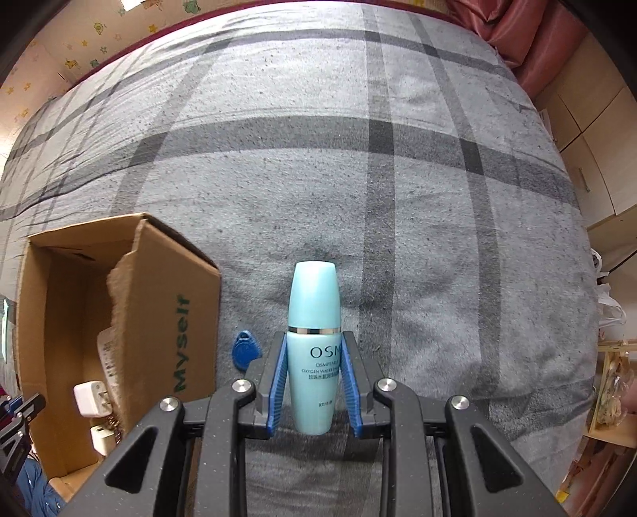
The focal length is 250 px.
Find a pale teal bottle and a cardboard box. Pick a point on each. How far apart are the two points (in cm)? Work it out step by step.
Pale teal bottle: pixel (315, 298), depth: about 10.9 cm
Cardboard box: pixel (127, 273), depth: about 9.3 cm
Difference across the image: about 9.1 cm
Depth difference = 10.9 - 9.3 = 1.6 cm
Straight-line distance = sqrt(difference across the image^2 + depth difference^2) = sqrt(9.1^2 + 1.6^2) = 9.2 cm
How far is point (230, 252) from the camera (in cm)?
21.0
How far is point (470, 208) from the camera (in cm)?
20.8
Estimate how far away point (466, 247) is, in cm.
20.0
